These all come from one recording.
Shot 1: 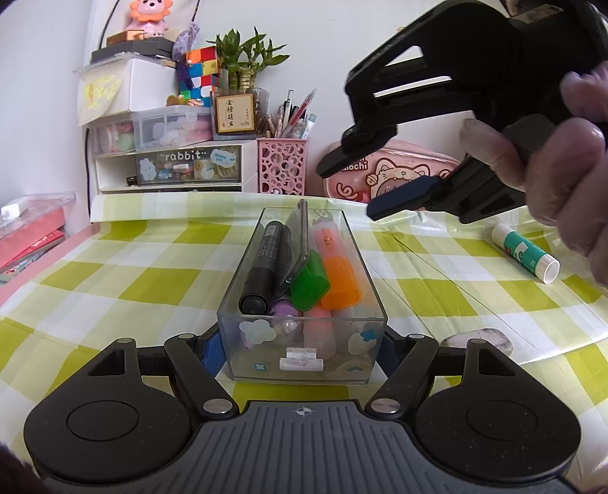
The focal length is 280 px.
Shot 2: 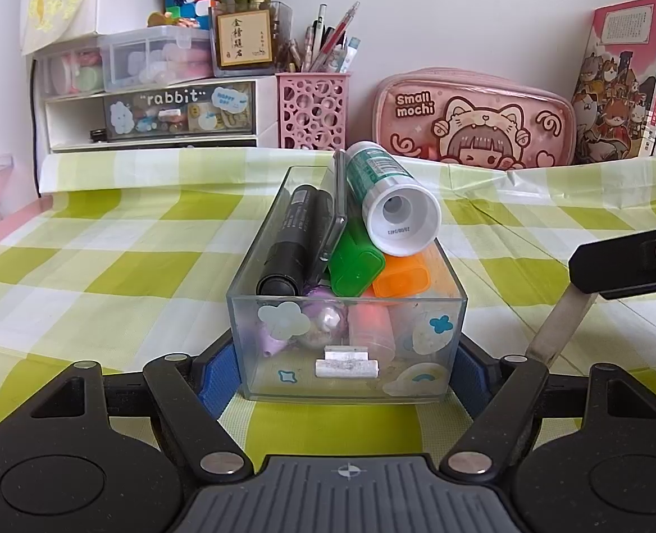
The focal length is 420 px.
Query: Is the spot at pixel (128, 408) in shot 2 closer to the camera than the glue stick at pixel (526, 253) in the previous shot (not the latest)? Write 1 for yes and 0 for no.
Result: 1
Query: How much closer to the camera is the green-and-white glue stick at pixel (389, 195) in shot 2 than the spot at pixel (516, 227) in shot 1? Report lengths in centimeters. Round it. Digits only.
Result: 16
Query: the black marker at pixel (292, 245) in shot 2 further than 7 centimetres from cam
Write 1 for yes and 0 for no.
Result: 1
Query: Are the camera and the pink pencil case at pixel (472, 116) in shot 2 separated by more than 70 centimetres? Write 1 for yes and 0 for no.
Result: 0
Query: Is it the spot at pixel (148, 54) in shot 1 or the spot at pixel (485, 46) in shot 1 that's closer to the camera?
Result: spot at pixel (485, 46) in shot 1
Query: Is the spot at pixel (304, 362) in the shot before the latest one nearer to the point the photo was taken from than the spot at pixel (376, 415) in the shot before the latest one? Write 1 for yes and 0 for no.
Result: 0
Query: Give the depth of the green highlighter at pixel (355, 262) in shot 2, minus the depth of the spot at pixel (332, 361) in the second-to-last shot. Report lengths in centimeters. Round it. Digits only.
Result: 3
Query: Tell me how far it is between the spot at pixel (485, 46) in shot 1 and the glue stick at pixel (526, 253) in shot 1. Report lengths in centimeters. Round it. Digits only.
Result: 27
